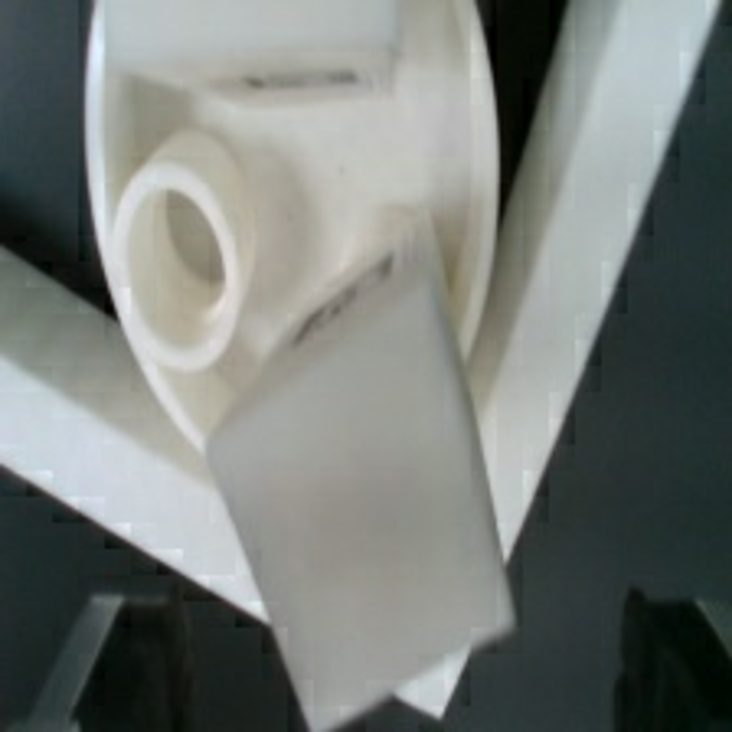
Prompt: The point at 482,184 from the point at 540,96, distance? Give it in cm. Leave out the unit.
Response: 3.0

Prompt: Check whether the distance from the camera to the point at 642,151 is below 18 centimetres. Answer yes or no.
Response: Yes.

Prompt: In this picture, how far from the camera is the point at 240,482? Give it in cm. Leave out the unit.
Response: 7.9

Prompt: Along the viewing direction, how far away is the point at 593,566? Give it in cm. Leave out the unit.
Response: 19.6

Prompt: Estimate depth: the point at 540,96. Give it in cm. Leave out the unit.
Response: 14.7

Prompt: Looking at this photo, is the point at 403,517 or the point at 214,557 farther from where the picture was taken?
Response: point at 214,557

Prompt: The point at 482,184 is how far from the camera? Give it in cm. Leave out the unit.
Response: 13.3

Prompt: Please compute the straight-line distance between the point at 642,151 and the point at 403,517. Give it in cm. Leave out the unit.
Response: 9.0

